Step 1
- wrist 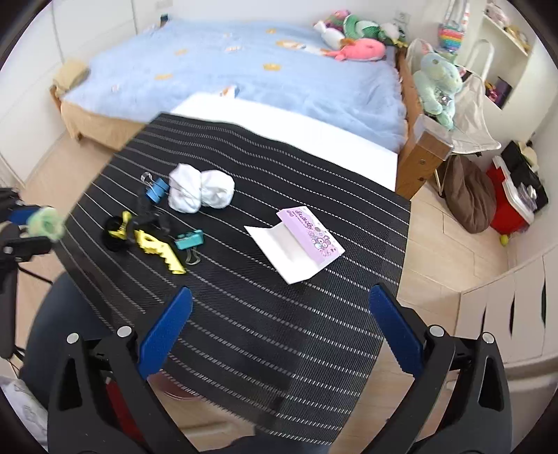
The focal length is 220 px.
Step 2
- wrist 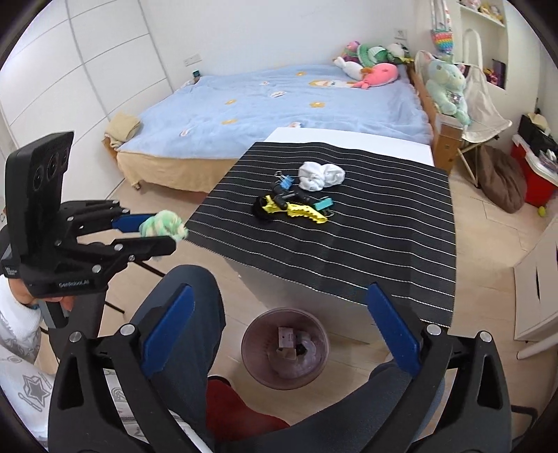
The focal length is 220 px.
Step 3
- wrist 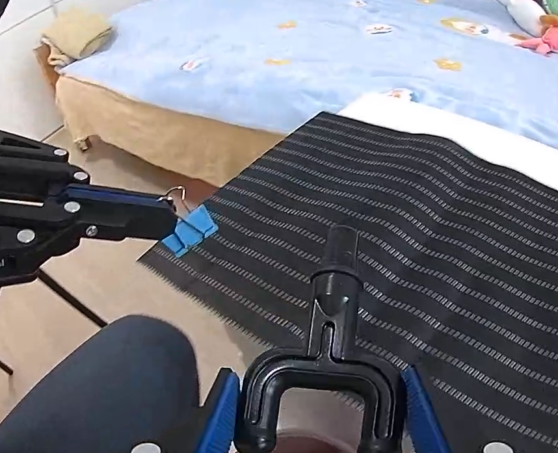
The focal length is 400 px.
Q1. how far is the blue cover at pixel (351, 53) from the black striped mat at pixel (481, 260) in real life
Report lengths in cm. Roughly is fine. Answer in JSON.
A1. {"answer_cm": 73}

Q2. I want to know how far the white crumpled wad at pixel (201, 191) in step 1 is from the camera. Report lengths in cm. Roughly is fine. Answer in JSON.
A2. {"answer_cm": 20}

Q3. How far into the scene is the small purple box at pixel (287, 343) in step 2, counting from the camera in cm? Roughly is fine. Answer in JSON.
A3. {"answer_cm": 56}

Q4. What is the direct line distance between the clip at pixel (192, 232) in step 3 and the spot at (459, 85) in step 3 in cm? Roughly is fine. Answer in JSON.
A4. {"answer_cm": 68}

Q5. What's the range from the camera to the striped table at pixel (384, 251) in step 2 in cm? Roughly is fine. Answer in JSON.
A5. {"answer_cm": 25}

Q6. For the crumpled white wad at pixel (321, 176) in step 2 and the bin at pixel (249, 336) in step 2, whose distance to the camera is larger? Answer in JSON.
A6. {"answer": "bin"}

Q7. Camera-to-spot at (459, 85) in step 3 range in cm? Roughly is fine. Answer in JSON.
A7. {"answer_cm": 68}

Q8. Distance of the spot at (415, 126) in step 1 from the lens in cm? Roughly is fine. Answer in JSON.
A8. {"answer_cm": 28}

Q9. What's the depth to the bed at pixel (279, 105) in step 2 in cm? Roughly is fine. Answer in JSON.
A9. {"answer_cm": 85}

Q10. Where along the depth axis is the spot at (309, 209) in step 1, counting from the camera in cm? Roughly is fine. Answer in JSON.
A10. {"answer_cm": 23}

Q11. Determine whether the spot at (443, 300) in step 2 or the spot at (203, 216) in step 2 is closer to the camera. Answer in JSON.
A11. {"answer": "spot at (443, 300) in step 2"}

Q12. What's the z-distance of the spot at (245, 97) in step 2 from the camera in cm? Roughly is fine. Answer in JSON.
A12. {"answer_cm": 106}

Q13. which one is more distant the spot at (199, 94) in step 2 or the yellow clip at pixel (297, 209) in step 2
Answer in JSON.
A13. {"answer": "spot at (199, 94) in step 2"}

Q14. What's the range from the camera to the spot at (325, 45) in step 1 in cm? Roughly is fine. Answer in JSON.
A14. {"answer_cm": 81}

